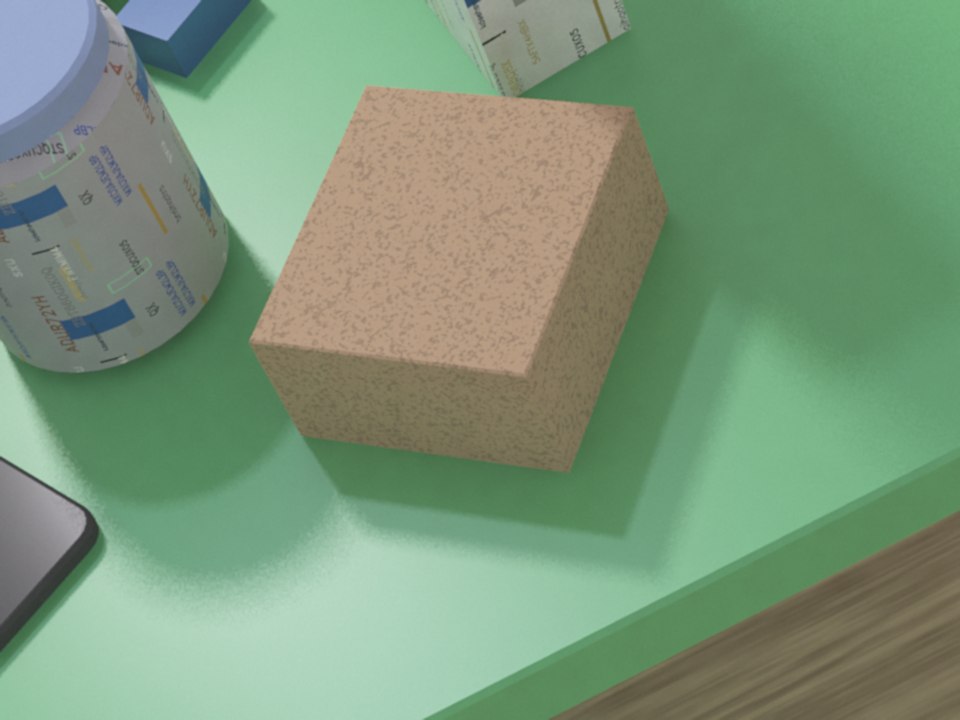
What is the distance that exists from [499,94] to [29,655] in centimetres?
25.8

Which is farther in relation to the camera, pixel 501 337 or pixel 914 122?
pixel 914 122

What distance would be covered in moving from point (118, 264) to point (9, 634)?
0.13 metres

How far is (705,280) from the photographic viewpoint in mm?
957

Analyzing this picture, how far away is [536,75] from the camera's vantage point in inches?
40.42

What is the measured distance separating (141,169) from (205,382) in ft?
0.26

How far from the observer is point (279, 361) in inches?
36.53

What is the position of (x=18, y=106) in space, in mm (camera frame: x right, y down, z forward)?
(-144, -79, 915)

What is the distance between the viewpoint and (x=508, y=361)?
89.0cm

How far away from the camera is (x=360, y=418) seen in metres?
0.94

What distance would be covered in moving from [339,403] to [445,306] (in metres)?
0.05

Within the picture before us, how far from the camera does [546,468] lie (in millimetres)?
927

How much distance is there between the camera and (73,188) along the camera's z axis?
93.5cm

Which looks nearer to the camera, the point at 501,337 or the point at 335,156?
the point at 501,337

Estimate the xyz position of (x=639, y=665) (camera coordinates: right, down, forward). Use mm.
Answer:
(49, 94, 905)

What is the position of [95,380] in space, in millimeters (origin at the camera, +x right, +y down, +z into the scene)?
(-132, 7, 1005)

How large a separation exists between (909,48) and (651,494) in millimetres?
192

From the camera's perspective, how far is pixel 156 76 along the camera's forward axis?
3.566 ft

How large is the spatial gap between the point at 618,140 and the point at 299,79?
0.18m

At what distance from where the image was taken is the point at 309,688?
90.4 cm
